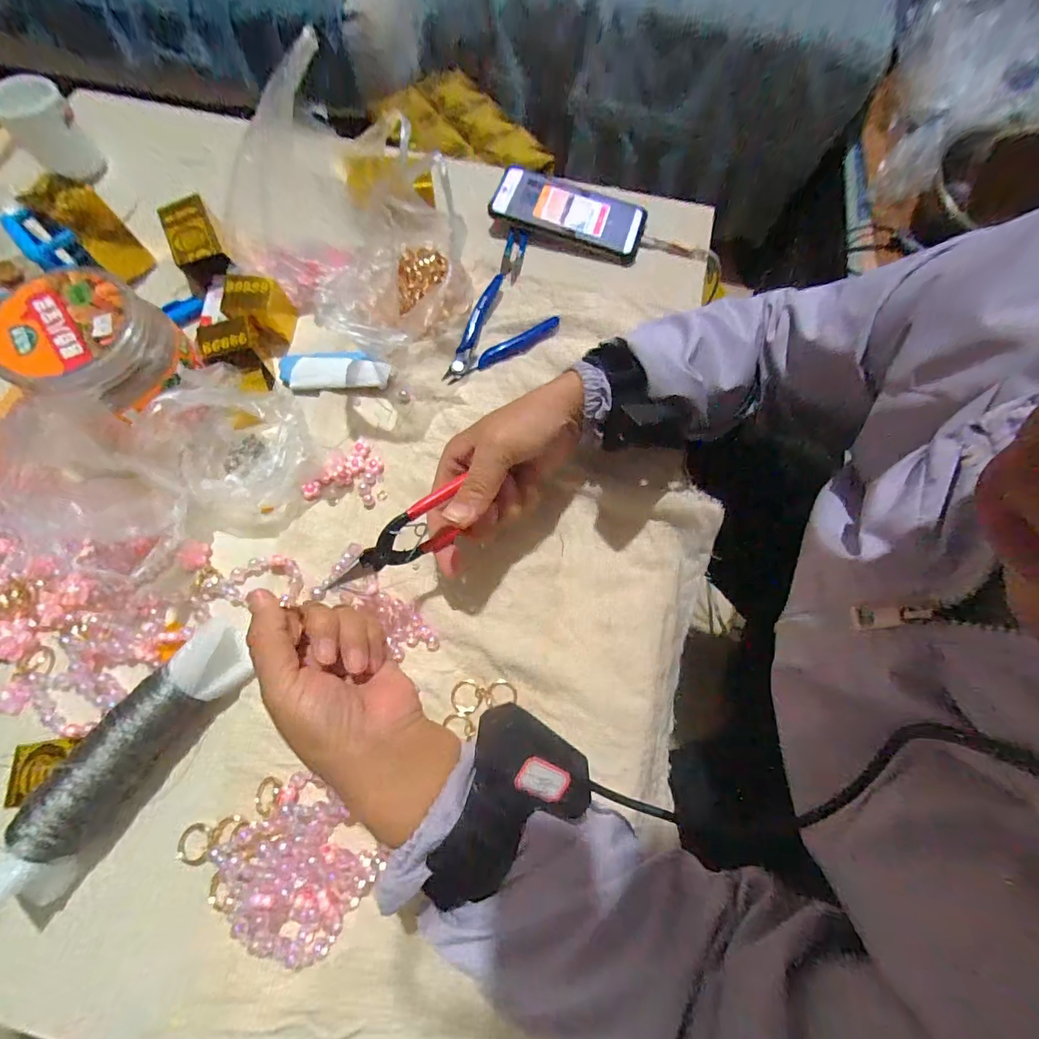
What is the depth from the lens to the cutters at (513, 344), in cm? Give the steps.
Edges: (444, 378), (558, 317)
True size across the view ≈ 12.3 cm
Apparent size = √((558 - 444)² + (378 - 317)²) = 129 px
Focal length ≈ 440 px
Depth = focal length × true size / apparent size = 440 × 12.3 / 129 = 42.0 cm
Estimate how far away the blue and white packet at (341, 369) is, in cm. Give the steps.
Edges: (277, 374), (391, 370)
True size across the view ≈ 10.3 cm
Apparent size = √((391 - 277)² + (374 - 370)²) = 114 px
Depth = focal length × true size / apparent size = 440 × 10.3 / 114 = 39.8 cm
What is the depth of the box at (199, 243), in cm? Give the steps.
Edges: (171, 202), (209, 288)
True size across the view ≈ 9.1 cm
Apparent size = √((209 - 171)² + (288 - 202)²) = 94 px
Depth = focal length × true size / apparent size = 440 × 9.1 / 94 = 42.6 cm
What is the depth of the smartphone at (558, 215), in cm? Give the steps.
Edges: (496, 189), (642, 236)
True size across the view ≈ 16.4 cm
Apparent size = √((642 - 496)² + (236 - 189)²) = 153 px
Depth = focal length × true size / apparent size = 440 × 16.4 / 153 = 47.2 cm
